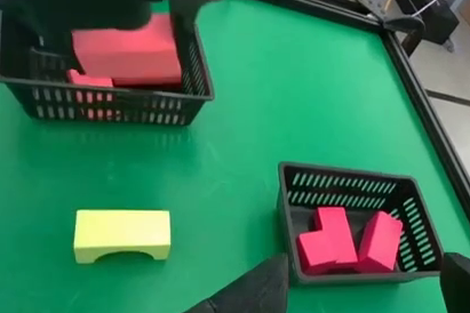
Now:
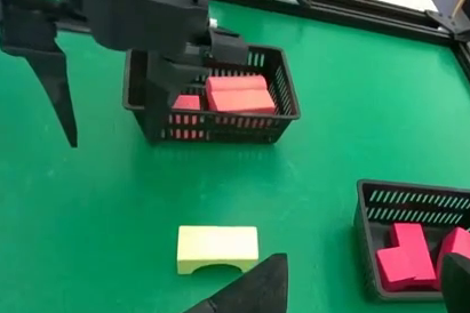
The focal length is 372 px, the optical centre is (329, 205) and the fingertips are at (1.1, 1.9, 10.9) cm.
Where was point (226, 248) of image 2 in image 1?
[134, 233]
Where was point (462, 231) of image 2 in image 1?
[384, 215]
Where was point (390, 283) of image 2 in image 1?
[311, 267]
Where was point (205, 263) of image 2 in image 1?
[110, 250]
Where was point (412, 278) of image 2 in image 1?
[333, 261]
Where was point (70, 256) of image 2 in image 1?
out of view
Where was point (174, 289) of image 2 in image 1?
[73, 279]
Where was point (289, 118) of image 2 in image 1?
[203, 99]
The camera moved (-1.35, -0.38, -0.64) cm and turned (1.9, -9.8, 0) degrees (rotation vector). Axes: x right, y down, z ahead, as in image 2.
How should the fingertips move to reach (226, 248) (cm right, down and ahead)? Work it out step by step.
Same point in image 1: (134, 233)
Lens distortion: small, but the shift is too small to rely on once the turn is undone
Depth ~ 27.6 cm
Right of the camera = (x - centre x) * depth / focal length = (226 - 329) * 27.6 / 372 = -7.6 cm
Down from the camera = (y - centre y) * depth / focal length = (248 - 205) * 27.6 / 372 = 3.2 cm
Offset = (right, down, depth) - fingertips = (-7.6, 3.2, 27.6) - (1.1, 1.9, 10.9) = (-8.7, 1.3, 16.7) cm
Between the fingers? no
